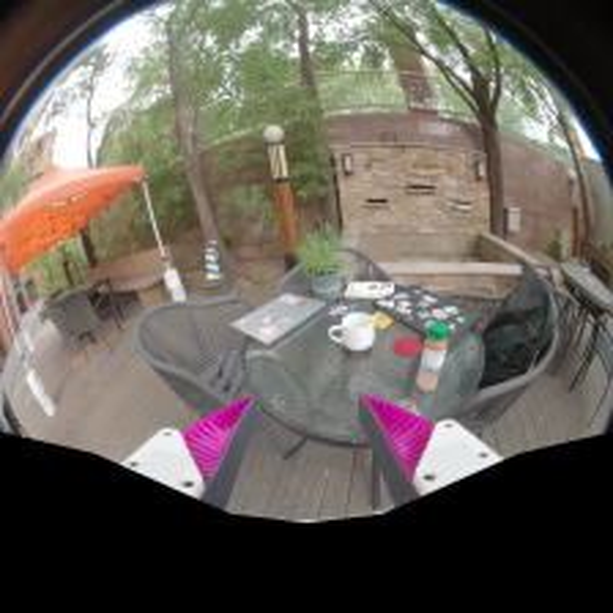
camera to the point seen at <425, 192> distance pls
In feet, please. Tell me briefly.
Around 10.0ft.
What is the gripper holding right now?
Nothing
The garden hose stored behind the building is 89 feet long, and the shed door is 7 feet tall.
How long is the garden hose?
89 feet
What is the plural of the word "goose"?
Geese
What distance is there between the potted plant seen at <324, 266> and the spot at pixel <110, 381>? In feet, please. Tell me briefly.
Somewhere around 7.9ft.
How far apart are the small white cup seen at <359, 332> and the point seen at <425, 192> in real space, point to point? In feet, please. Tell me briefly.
About 11.2ft.
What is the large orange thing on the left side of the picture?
It is an orange canopy.
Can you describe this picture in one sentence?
A gripper with bright pink fingers faces a round glass patio table holding various items, on a wooden deck with trees, chairs and a stone wall behind.
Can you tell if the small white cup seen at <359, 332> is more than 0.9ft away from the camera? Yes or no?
Yes
